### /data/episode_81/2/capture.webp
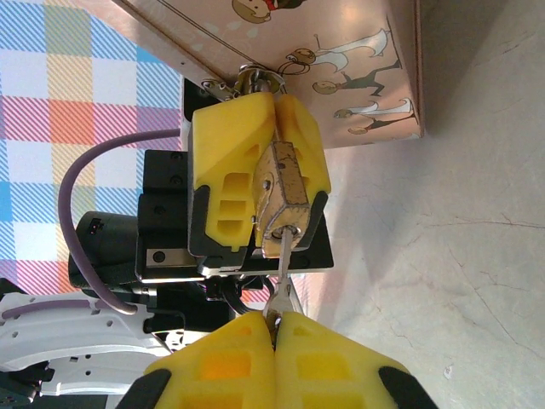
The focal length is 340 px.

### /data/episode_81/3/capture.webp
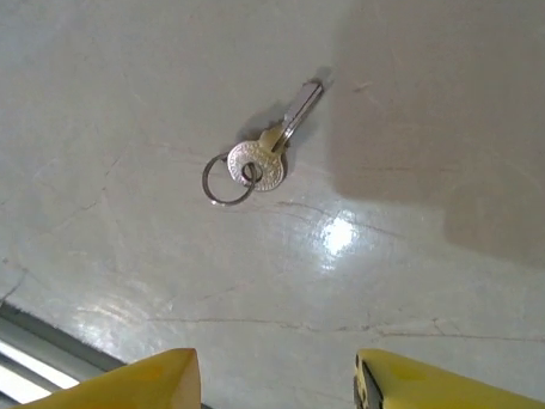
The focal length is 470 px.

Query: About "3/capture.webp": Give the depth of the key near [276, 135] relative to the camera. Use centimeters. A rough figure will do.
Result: The key near [276, 135] appears at a camera distance of 12 centimetres.
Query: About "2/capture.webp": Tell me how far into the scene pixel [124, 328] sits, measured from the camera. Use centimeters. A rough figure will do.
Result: From the lens, pixel [124, 328] is about 29 centimetres away.
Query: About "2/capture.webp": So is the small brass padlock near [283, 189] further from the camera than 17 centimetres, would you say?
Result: No
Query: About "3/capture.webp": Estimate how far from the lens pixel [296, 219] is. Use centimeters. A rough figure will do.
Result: Along the camera's viewing axis, pixel [296, 219] is 13 centimetres out.
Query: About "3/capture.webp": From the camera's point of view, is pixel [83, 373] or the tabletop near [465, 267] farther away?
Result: Between pixel [83, 373] and the tabletop near [465, 267], the one that lies farther from the camera is pixel [83, 373].
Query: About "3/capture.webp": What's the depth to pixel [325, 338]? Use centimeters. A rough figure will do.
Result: Pixel [325, 338] has a depth from the camera of 14 centimetres.
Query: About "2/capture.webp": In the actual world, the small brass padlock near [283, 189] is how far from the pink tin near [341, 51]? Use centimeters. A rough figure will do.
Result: The distance separating the small brass padlock near [283, 189] and the pink tin near [341, 51] is roughly 6 centimetres.
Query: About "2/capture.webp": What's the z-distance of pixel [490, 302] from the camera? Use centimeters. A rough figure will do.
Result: Pixel [490, 302] has a depth from the camera of 16 centimetres.
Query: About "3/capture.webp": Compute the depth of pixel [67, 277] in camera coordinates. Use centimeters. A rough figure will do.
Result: Measured from the camera, pixel [67, 277] is 18 centimetres away.
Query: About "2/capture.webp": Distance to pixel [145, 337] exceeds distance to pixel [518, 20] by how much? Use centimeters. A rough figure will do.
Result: From the viewpoint, pixel [145, 337] is farther than pixel [518, 20] by approximately 13 centimetres.
